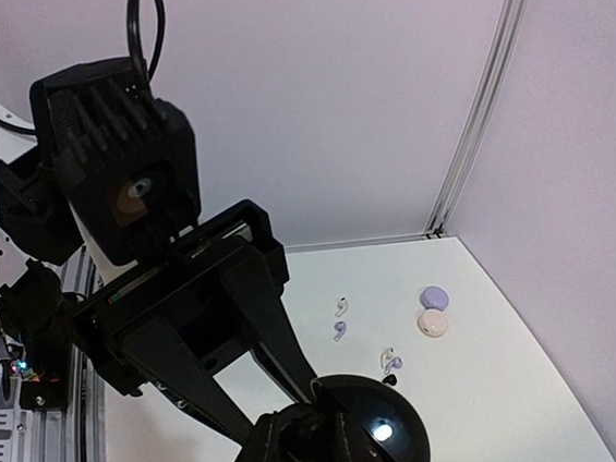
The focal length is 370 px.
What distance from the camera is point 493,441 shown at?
0.413m

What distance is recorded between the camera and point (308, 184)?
2.191 ft

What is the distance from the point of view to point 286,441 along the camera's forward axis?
10.0 centimetres

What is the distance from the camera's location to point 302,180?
2.155 feet

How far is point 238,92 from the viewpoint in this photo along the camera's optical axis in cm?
51.6

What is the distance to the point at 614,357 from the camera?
1.376 ft

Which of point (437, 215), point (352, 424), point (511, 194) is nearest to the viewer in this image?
point (352, 424)

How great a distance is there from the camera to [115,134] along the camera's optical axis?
0.248ft

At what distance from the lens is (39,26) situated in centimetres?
35.1

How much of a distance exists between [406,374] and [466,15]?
0.594 metres

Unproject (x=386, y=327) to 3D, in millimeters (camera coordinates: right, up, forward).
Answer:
(123, -150, 560)

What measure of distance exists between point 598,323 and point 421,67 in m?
0.517

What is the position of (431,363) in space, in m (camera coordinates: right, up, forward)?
(0.185, -0.198, 0.513)

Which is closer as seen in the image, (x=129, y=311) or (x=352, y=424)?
(x=352, y=424)

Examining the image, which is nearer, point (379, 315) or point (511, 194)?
point (379, 315)

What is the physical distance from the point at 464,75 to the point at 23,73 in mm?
729

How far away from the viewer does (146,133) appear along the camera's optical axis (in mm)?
78

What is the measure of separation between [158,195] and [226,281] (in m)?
0.050

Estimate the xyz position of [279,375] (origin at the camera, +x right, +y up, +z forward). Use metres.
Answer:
(-0.011, -0.055, 0.134)

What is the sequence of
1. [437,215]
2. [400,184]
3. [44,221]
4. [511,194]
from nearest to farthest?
[44,221]
[511,194]
[400,184]
[437,215]

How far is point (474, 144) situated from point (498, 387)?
0.467 meters

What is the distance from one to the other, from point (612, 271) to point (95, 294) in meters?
0.627

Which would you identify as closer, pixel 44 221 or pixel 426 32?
pixel 44 221
